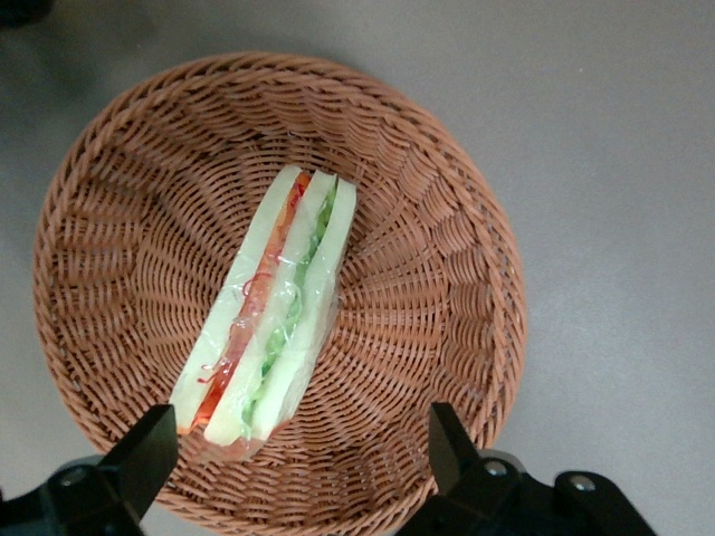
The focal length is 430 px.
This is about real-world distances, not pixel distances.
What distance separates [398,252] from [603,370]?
0.510 ft

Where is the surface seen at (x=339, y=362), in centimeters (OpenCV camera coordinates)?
(-1.4, 5.8, 28.6)

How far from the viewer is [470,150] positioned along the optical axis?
26.6 cm

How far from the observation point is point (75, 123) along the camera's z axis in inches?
11.72

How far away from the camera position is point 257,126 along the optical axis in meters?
0.26

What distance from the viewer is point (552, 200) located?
0.27 m

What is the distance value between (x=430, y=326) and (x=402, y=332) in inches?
0.71

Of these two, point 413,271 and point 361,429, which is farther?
point 361,429

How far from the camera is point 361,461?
293 millimetres

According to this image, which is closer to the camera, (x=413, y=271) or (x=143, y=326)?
(x=413, y=271)

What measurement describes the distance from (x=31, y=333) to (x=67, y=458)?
108mm

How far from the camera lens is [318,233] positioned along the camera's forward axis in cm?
23.1

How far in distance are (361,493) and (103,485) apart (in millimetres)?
203

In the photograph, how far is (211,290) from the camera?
0.29m

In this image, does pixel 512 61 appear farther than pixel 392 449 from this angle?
No

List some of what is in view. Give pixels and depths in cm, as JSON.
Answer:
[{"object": "basket", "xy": [447, 257], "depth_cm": 26.1}]

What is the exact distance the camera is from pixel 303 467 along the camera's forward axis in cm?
30.3

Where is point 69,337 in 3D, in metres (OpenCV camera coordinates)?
(-0.188, 0.041, 0.278)
